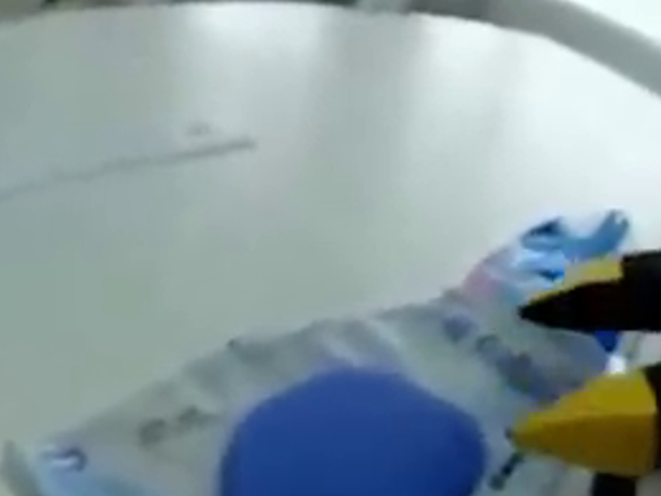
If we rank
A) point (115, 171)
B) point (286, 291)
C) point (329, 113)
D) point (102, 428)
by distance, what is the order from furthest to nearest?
1. point (329, 113)
2. point (115, 171)
3. point (286, 291)
4. point (102, 428)

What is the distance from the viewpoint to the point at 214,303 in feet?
0.814

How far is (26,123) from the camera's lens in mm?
382

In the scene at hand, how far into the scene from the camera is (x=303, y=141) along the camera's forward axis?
0.429 meters

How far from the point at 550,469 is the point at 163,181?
276 mm

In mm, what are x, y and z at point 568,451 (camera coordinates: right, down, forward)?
(73, 57, 141)

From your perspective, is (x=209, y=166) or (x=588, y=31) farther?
(x=588, y=31)

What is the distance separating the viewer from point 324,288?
10.84 inches

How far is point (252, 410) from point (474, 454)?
0.286 ft

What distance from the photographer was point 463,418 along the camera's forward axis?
205mm

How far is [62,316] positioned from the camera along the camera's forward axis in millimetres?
219

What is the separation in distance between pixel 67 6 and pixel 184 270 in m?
3.013

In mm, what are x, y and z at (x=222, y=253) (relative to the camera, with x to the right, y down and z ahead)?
(-57, 2, 282)

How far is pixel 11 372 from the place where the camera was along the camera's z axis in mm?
187

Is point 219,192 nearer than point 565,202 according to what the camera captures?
Yes

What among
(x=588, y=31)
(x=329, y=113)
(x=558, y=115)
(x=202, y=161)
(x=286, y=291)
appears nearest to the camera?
(x=286, y=291)

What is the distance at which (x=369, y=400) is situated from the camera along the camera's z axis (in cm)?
19.9

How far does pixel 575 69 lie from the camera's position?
1.260 m

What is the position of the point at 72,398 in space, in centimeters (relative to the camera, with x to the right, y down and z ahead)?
(-9.9, 5.7, 18.5)

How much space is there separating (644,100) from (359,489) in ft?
4.871

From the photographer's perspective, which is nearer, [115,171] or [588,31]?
[115,171]

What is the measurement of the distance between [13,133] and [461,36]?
1051 millimetres

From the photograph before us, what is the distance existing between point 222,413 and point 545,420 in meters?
0.109
